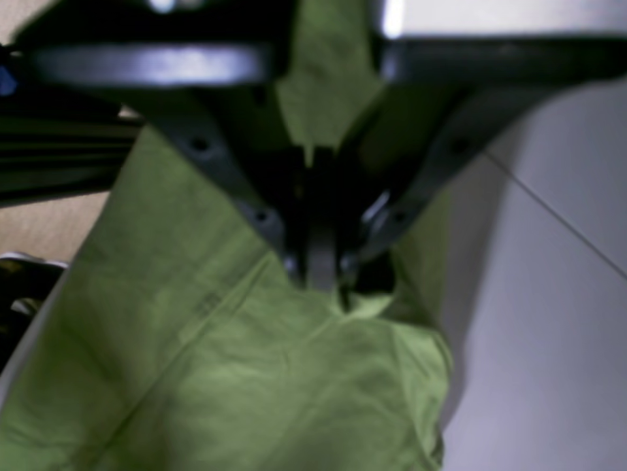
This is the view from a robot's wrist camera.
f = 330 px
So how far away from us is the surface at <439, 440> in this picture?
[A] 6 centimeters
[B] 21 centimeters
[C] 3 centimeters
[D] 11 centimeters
B
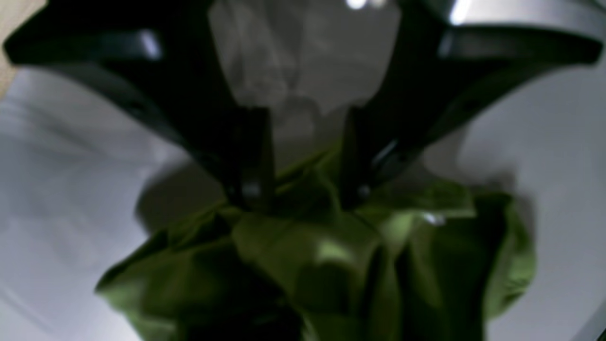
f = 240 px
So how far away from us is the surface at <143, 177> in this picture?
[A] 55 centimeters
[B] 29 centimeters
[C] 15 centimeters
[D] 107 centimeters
C
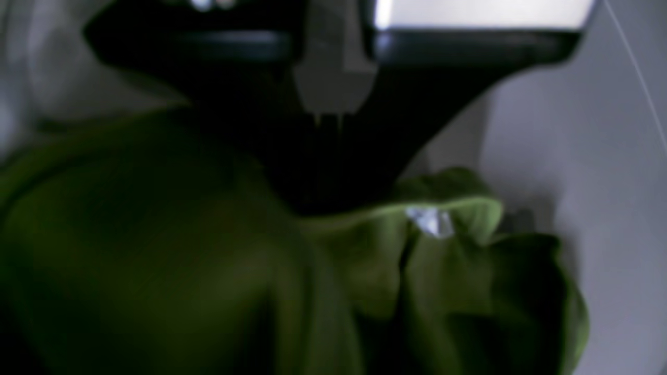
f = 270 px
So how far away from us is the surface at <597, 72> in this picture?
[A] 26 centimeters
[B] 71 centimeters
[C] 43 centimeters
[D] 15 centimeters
D
